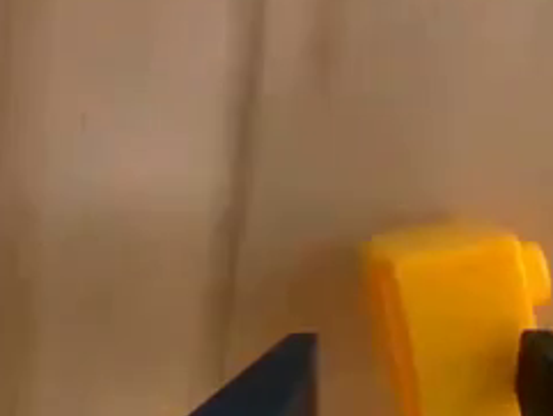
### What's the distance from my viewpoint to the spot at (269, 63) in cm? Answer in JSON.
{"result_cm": 13.2}

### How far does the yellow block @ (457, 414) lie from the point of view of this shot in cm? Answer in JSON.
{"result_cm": 10.7}

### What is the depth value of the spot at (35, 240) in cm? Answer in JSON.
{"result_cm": 13.5}

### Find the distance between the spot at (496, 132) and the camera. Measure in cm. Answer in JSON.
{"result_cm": 13.3}

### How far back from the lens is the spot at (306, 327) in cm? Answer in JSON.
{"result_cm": 13.6}

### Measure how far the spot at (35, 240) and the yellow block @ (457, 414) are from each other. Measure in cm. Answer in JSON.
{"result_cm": 7.7}

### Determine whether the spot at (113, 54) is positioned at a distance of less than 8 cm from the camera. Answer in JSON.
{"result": false}

